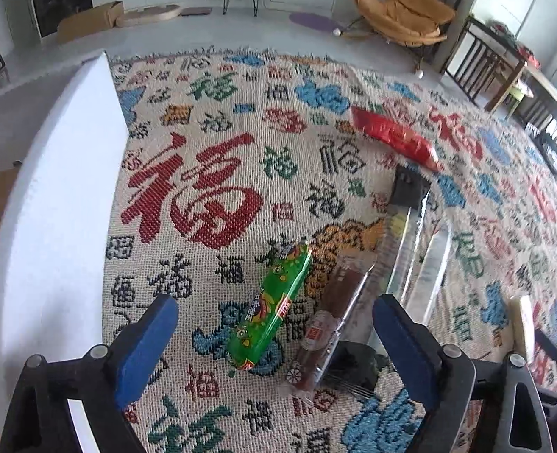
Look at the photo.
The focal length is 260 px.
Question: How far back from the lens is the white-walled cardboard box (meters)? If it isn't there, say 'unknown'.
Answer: 0.105 meters

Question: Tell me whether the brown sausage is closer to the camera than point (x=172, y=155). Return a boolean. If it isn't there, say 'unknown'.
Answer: true

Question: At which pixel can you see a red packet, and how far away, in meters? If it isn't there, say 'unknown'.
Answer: (x=394, y=137), 0.243 meters

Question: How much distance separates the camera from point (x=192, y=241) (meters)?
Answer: 0.186 meters

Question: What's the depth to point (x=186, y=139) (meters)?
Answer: 0.232 meters

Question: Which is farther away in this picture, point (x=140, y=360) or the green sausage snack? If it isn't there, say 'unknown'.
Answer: the green sausage snack

